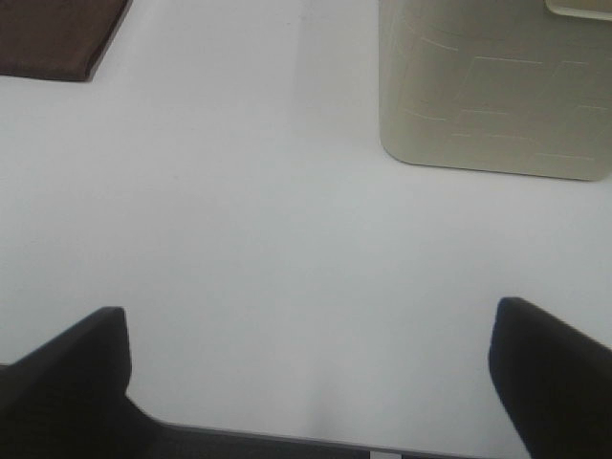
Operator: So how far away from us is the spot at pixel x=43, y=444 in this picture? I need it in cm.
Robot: About 8.3 cm
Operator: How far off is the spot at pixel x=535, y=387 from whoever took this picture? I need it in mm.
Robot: About 101 mm
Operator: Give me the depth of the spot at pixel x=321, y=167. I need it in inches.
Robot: About 16.8 in
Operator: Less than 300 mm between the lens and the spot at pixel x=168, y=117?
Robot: No
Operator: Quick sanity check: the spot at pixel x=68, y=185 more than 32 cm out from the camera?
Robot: Yes
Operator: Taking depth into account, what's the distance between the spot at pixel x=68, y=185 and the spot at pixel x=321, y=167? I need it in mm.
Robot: About 214 mm
